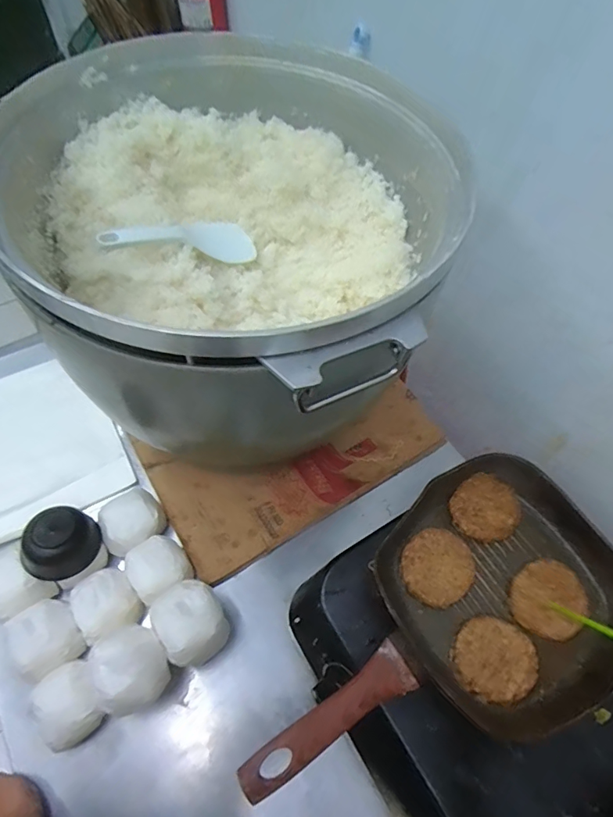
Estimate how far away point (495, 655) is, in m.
0.466
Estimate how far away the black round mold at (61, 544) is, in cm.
59.7
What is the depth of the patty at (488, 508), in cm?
54.5
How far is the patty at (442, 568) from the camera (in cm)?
51.1
